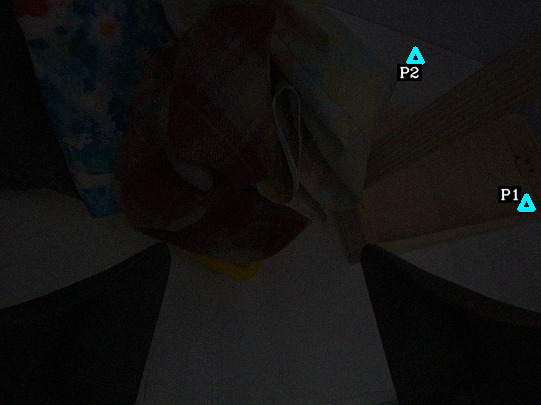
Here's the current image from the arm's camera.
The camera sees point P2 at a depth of 747 millimeters.
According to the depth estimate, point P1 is 699 millimeters from the camera.
